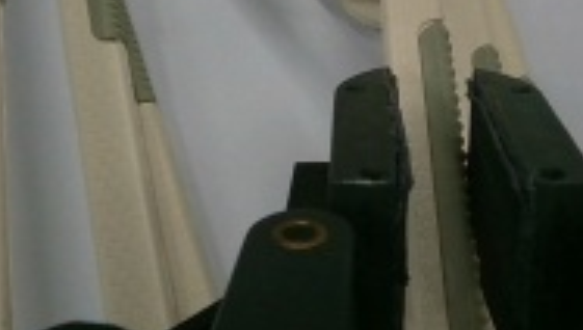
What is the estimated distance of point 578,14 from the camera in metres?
0.145

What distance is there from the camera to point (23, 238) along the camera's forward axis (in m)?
0.136

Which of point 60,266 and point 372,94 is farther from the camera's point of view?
point 60,266

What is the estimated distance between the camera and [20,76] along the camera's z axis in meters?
0.148

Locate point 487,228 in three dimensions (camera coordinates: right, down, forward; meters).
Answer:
(0.023, 0.007, 0.079)

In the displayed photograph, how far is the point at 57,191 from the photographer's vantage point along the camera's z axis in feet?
0.445

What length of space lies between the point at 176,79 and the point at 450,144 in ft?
0.250

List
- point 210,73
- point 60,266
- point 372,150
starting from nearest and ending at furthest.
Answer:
point 372,150, point 60,266, point 210,73

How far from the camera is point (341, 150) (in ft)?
0.254

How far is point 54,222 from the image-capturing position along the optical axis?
13.4 cm

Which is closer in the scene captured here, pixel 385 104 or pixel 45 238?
pixel 385 104

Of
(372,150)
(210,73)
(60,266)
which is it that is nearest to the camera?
(372,150)

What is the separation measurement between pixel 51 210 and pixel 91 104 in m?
0.023

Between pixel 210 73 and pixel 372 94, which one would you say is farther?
pixel 210 73

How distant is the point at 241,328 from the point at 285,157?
84 millimetres

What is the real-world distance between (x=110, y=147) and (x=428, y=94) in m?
0.058

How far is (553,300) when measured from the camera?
2.75 inches

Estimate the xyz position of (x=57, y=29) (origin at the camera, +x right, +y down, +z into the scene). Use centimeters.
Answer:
(-5.0, -3.0, 15.2)

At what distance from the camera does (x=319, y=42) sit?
14.8 centimetres

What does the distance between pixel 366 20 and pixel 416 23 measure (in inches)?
1.89

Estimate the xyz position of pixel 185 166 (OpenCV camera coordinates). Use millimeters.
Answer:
(-21, 0, 140)

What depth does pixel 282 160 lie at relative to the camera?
14.0cm

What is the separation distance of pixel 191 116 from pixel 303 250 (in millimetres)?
84
